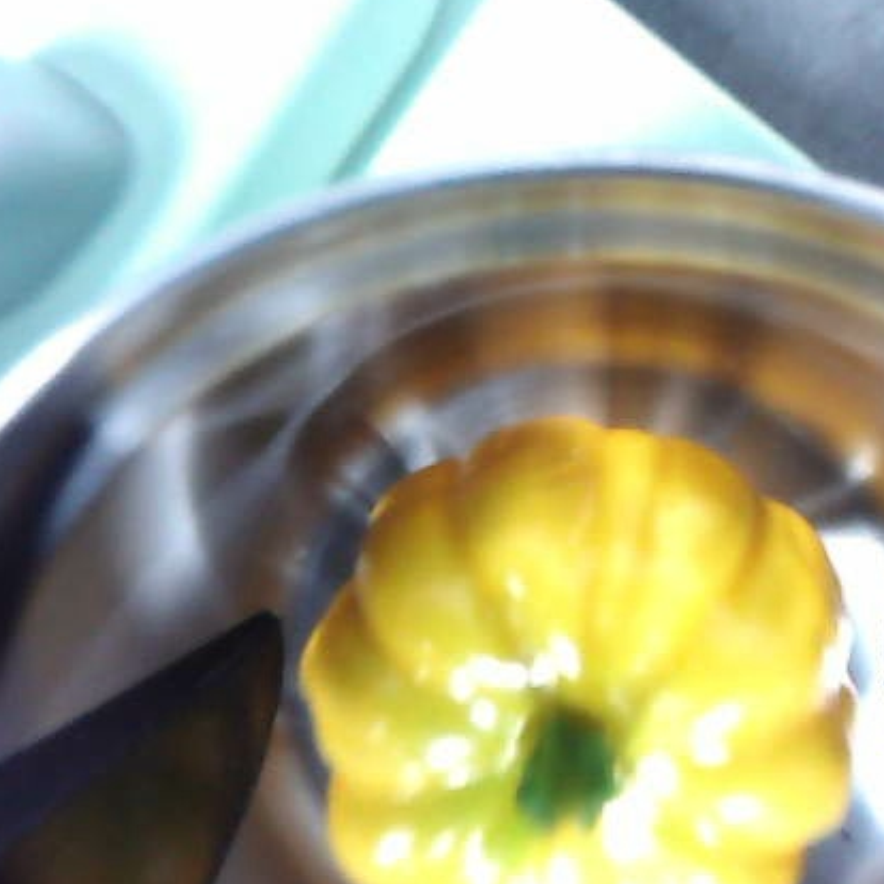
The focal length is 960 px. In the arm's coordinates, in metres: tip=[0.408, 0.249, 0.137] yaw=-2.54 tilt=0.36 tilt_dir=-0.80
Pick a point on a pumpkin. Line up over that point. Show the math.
Pumpkin: pixel (581, 682)
Where the gripper would land: (592, 642)
Gap right in the picture: about -0.001 m
Gap up in the picture: about -0.002 m
Picture right, in the arm's axes = (cos(yaw), sin(yaw)) = (cos(-2.54), sin(-2.54)) = (-0.824, -0.566)
Picture up, in the arm's axes = (-sin(yaw), cos(yaw)) = (0.566, -0.824)
Move = gap right * picture right + gap up * picture up = -0.001 * (-0.824, -0.566) + (-0.002) * (0.566, -0.824) = (0.000, 0.002) m
New position = tip + move = (0.408, 0.249) + (0.000, 0.002) = (0.408, 0.251) m
Distance to move = sqrt(0.000^2 + 0.002^2) = 0.002 m
Lined up to begin with (within 0.02 m)? 0.002 < 0.02, so yes
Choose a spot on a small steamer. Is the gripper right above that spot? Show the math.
Small steamer: pixel (590, 242)
Where the gripper would land: (592, 642)
Gap right in the picture: about 0.001 m
Gap up in the picture: about 0.045 m
Picture right, in the arm's axes = (cos(yaw), sin(yaw)) = (cos(-2.54), sin(-2.54)) = (-0.824, -0.566)
Picture up, in the arm's axes = (-sin(yaw), cos(yaw)) = (0.566, -0.824)
Move = gap right * picture right + gap up * picture up = 0.001 * (-0.824, -0.566) + 0.045 * (0.566, -0.824) = (0.025, -0.038) m
New position = tip + move = (0.408, 0.249) + (0.025, -0.038) = (0.433, 0.211) m
Distance to move = sqrt(0.025^2 + (-0.038)^2) = 0.045 m
Lined up (within 0.02 m)? 0.045 >= 0.02, so no
